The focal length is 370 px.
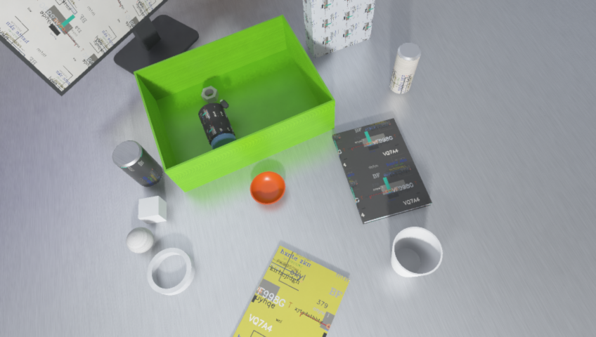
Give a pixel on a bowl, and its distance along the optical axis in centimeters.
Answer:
[267,187], 86.8 centimeters

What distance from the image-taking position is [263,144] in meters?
0.848

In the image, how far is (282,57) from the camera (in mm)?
1034

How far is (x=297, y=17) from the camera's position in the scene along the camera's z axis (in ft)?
3.603

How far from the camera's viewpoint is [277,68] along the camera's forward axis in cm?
101.9

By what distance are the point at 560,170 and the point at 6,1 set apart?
1217mm

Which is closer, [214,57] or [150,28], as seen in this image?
[214,57]

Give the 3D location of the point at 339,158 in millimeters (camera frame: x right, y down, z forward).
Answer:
(101, -25, 886)

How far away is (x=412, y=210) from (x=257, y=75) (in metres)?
0.543

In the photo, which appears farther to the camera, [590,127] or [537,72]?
[537,72]

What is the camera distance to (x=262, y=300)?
2.482 ft

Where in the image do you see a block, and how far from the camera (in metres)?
[152,210], 0.821 metres

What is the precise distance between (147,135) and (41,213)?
1.004 feet

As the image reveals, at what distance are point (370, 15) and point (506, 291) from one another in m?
0.723

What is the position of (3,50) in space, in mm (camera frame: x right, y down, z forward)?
(-911, -364, 1134)

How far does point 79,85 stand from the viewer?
105.2 cm

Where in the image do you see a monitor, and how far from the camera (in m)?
[88, 36], 0.890 m

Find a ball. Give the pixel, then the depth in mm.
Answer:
(140, 239), 786 mm

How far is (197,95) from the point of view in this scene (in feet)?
3.284

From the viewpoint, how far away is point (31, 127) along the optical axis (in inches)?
39.42
